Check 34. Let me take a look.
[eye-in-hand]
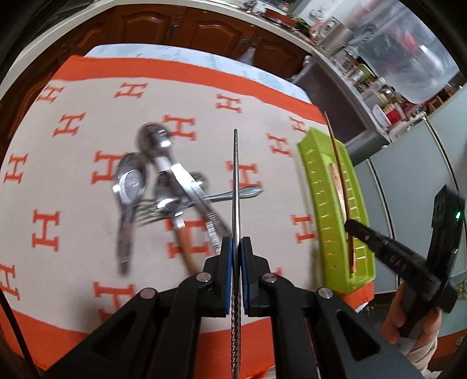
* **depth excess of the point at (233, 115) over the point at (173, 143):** 6.7 centimetres
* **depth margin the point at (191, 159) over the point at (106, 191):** 5.8 centimetres
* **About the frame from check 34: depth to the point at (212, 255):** 18.6 centimetres
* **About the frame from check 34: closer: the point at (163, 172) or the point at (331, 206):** the point at (163, 172)
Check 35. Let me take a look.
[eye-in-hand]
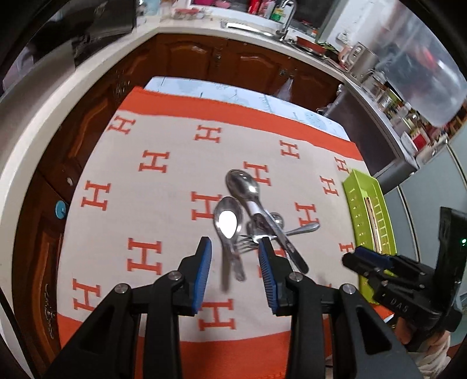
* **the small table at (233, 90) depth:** 43.9 centimetres
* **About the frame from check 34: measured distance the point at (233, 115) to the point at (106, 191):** 22.8 centimetres
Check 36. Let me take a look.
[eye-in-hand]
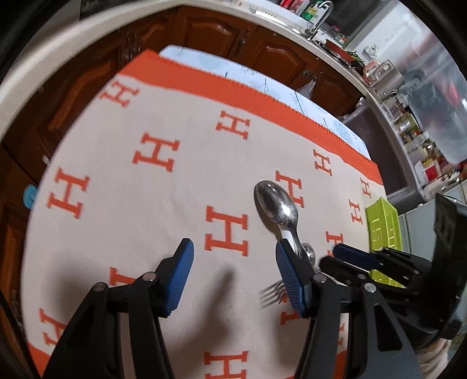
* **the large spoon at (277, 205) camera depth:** 19.2 centimetres
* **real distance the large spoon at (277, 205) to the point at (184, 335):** 16.4 centimetres
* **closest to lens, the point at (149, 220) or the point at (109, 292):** the point at (109, 292)
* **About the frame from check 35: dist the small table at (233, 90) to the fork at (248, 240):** 41.0 centimetres
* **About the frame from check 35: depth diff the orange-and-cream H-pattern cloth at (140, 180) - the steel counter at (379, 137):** -36.4 centimetres
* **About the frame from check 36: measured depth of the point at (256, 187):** 20.6 centimetres
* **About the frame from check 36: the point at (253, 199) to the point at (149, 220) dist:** 11.4 centimetres
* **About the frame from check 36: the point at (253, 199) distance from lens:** 20.3 centimetres
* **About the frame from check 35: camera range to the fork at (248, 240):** 24.5 centimetres
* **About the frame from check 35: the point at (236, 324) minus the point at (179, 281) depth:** 11.3 centimetres
